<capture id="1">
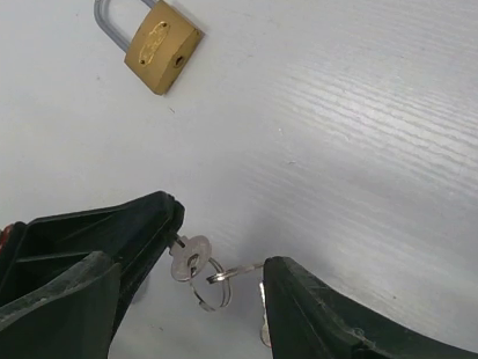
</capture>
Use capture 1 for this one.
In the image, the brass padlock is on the left.
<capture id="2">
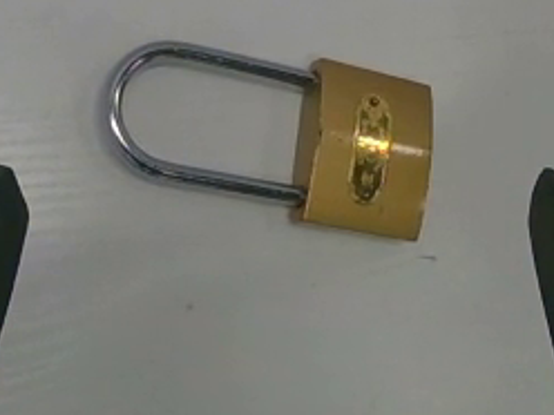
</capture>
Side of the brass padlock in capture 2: right.
